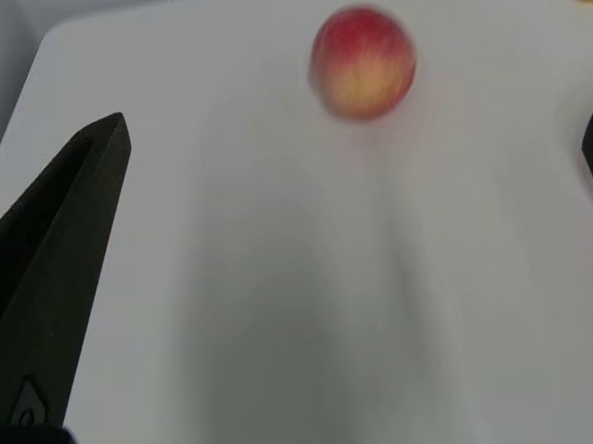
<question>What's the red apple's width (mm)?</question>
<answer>69 millimeters.</answer>
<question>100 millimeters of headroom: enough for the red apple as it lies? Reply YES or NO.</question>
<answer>YES.</answer>
